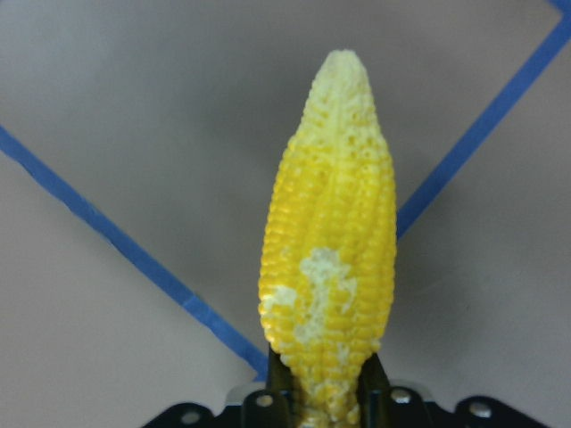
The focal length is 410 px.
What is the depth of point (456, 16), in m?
0.21
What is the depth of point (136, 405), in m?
0.23
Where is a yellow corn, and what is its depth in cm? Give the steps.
Pixel: (330, 241)
Endpoints: (265, 234), (395, 243)
Span in the image = sqrt((395 - 265)**2 + (243 - 234)**2) = 130 px
True span ~ 4.5 cm
Distance = focal length * true span / span in the image = 410 * 4.5 / 130 = 14.2 cm
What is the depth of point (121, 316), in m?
0.23
